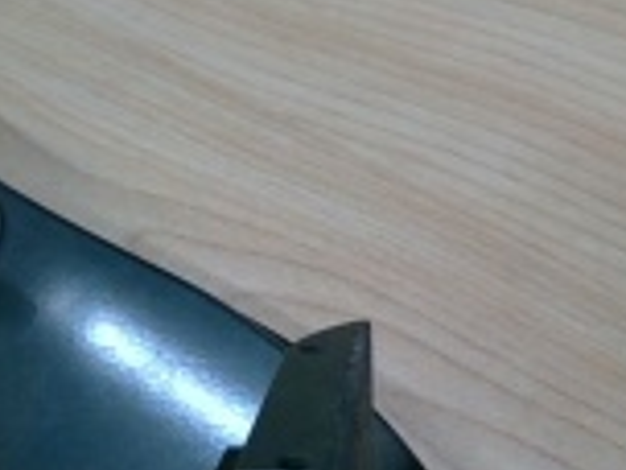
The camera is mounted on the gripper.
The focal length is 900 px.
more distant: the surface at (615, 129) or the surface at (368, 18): The surface at (368, 18)
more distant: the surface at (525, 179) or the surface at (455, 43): The surface at (455, 43)
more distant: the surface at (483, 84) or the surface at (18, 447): The surface at (483, 84)
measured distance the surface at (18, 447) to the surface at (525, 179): 11.1 cm
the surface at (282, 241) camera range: 19.1 cm
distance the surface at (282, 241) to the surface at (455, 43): 6.9 cm
